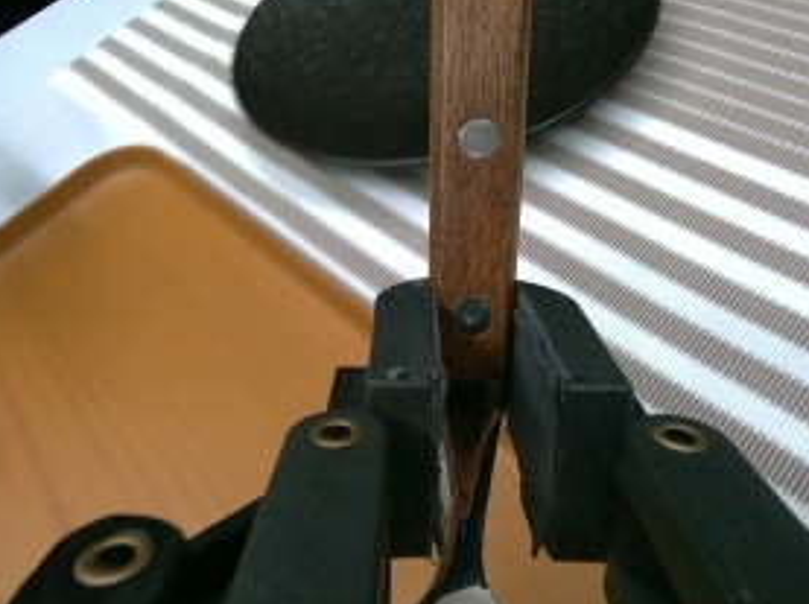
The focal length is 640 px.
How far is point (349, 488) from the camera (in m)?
0.060
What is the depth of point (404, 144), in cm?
26.5
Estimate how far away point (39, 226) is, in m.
0.312
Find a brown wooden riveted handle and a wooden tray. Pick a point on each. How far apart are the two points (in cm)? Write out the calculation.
Brown wooden riveted handle: pixel (480, 293), depth: about 8.9 cm
Wooden tray: pixel (83, 380), depth: about 25.4 cm
Gap across the image: about 14.5 cm
Depth gap = 25.4 - 8.9 = 16.5 cm
Distance = sqrt(gap across the image^2 + depth gap^2) = sqrt(14.5^2 + 16.5^2) = 22.0 cm
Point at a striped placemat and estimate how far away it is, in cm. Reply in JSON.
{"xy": [772, 196], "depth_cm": 23.3}
